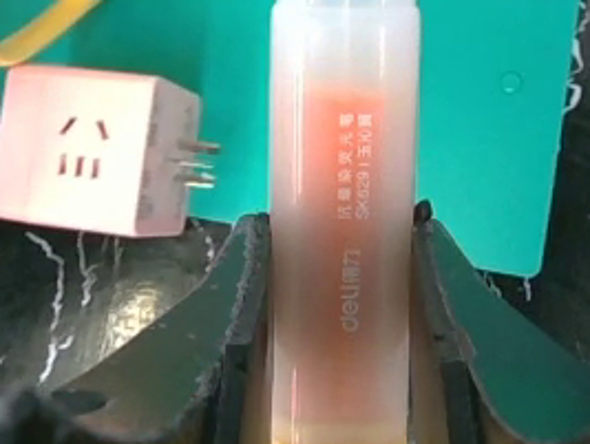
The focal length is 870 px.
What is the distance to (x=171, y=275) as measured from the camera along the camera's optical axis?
15.02 inches

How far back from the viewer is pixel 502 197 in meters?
0.338

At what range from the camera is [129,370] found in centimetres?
8.7

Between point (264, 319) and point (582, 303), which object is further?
point (582, 303)

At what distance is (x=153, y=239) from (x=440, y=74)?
0.142 m

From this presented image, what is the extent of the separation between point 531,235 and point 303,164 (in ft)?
0.717

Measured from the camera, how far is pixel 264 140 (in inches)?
14.53

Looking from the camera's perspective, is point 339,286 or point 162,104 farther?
point 162,104

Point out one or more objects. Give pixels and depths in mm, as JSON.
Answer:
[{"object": "orange marker", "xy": [345, 82], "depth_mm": 134}, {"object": "pink plug cube", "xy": [91, 151], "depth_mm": 322}]

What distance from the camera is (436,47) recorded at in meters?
0.346

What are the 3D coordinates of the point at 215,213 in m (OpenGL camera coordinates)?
(-0.033, 0.005, -0.375)

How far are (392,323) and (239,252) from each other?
2.9cm

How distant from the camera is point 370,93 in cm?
13.4

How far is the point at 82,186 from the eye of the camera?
323mm

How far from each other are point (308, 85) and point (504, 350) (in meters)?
0.056

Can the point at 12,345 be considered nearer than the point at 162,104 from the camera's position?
No

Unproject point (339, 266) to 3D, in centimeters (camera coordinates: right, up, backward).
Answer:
(0.7, -0.7, -13.9)

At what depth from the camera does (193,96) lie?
365 millimetres
